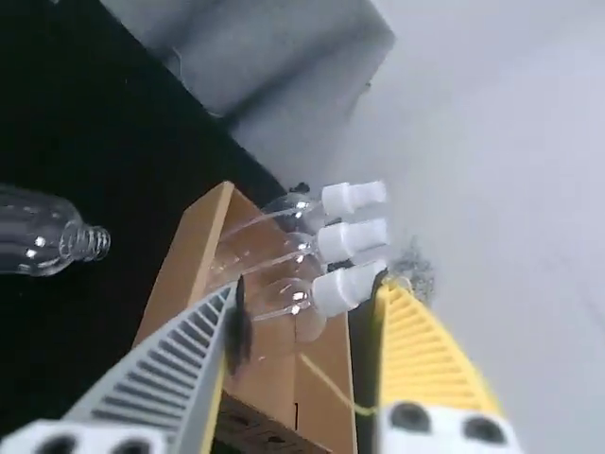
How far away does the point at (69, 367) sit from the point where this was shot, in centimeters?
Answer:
approx. 21.9 centimeters
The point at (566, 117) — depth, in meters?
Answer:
approx. 0.940 meters
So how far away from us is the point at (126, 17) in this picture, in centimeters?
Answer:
approx. 54.9 centimeters
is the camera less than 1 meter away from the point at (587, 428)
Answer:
yes
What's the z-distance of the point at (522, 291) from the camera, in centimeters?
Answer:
approx. 86.6 centimeters
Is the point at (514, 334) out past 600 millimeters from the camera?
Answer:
yes
